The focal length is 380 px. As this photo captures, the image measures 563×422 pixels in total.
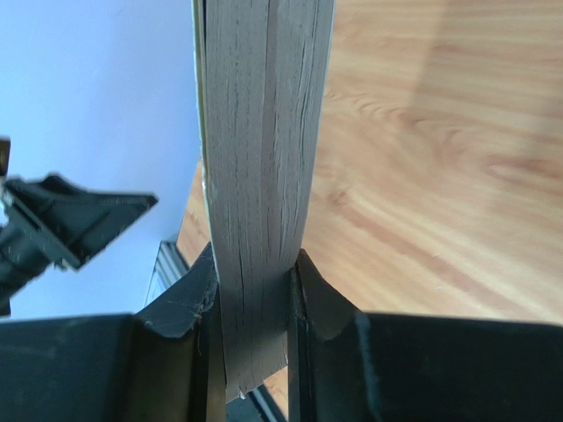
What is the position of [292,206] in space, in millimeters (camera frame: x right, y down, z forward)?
(3, -1, 102)

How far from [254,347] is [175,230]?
806mm

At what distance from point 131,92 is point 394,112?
53.7 centimetres

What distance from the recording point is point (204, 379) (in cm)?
7.7

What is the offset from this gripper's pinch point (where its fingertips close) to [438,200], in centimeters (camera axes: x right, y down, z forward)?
(14.4, -2.6, 18.4)

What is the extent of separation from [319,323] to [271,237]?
3.3 centimetres

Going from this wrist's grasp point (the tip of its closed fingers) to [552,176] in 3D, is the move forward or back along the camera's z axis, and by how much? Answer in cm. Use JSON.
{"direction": "forward", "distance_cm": 11.8}

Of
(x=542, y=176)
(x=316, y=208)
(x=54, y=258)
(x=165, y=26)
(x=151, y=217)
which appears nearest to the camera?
(x=542, y=176)

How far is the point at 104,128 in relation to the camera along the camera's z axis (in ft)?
2.342

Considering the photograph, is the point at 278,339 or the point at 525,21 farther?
the point at 525,21

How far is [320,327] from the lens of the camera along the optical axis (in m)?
0.071

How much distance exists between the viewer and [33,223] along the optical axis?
32.7 cm

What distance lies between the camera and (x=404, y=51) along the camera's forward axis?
379 millimetres

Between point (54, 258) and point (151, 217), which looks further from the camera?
point (151, 217)

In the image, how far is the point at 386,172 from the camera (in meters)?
0.382

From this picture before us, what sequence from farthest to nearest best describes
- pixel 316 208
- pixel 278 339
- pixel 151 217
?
pixel 151 217
pixel 316 208
pixel 278 339

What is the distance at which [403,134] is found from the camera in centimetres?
37.0

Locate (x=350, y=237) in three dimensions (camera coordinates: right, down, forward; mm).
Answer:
(74, 29, 412)

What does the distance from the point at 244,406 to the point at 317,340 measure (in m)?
0.540

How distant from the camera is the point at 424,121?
352 millimetres

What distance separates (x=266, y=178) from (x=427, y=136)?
29.6 centimetres

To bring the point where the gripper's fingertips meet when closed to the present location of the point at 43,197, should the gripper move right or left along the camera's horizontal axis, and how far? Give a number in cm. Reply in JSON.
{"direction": "left", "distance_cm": 20.6}

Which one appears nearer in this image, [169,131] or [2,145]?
[2,145]

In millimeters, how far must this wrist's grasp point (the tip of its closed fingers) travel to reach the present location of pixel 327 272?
297

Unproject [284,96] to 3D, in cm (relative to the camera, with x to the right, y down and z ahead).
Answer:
(0.1, -2.6, 8.7)

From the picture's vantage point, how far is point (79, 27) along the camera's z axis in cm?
63.1

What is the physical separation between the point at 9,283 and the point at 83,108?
0.434m
